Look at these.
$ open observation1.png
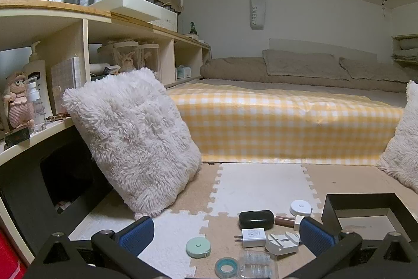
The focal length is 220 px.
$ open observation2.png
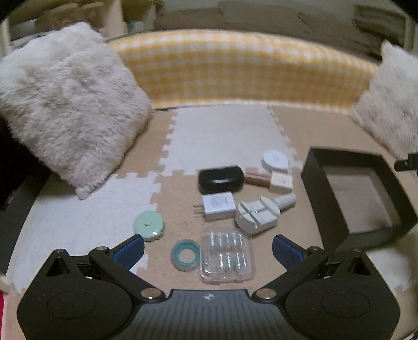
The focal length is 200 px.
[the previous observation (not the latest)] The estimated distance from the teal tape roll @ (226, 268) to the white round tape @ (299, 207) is 23.5 cm.
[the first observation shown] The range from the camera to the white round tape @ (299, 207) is 50.4 cm.
